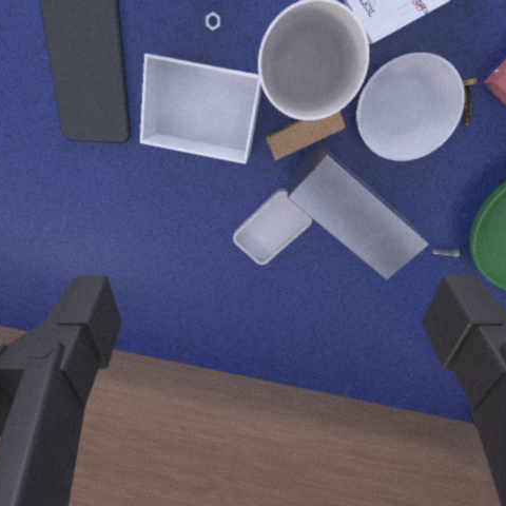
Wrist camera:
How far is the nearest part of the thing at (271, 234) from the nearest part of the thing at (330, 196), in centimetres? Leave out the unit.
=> 0.8
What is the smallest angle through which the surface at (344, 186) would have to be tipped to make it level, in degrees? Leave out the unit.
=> 0
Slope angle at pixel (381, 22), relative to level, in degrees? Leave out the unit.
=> 47
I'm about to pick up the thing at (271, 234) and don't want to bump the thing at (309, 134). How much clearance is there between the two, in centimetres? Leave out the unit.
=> 3.5
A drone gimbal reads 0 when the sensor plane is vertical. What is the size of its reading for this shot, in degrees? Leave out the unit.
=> 64
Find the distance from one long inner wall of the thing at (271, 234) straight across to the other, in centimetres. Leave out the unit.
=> 4.7
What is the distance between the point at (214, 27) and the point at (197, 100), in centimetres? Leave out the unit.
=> 6.7
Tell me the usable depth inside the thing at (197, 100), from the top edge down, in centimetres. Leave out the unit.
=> 4.8
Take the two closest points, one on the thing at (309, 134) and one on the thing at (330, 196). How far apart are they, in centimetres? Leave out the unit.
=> 0.5
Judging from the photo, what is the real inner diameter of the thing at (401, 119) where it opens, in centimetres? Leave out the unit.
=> 8.8
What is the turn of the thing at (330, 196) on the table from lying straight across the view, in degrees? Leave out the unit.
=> 39
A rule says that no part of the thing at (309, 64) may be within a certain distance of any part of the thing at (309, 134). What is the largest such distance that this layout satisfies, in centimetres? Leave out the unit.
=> 0.8
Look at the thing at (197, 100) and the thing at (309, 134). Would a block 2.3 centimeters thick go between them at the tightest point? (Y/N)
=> N
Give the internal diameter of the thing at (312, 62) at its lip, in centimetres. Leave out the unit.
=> 7.3
